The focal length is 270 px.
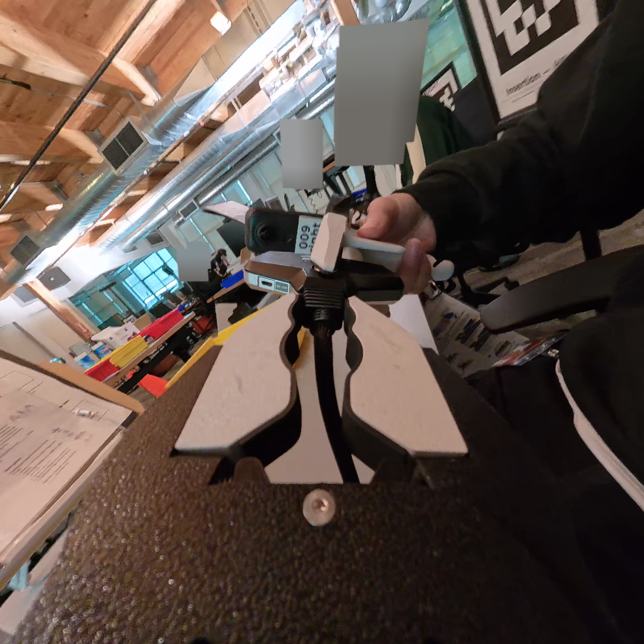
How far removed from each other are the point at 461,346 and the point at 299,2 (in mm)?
3719

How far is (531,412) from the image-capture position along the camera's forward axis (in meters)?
0.293

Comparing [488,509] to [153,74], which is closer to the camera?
[488,509]

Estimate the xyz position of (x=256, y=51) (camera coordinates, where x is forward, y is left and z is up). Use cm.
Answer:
(287.0, 69.7, 287.3)

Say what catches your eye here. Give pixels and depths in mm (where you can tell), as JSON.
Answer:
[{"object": "silver switch", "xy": [275, 275], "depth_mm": 159}, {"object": "black HDMI cable", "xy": [325, 383]}]

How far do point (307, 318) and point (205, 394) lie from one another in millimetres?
66

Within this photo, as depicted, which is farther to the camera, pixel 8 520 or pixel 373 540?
pixel 8 520

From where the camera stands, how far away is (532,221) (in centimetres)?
30.1

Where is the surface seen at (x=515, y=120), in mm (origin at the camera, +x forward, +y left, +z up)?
(519, -372, 388)

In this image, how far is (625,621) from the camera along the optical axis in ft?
0.539

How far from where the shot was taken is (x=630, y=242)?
4.068ft

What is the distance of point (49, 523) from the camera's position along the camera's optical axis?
35.7 centimetres

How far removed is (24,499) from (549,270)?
6.988ft

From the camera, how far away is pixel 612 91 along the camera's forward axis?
23.0 centimetres

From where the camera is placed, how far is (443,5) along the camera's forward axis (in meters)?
3.952

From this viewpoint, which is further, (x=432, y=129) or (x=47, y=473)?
(x=432, y=129)

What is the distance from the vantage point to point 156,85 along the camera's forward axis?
11.465 feet

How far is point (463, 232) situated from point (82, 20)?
4252 millimetres
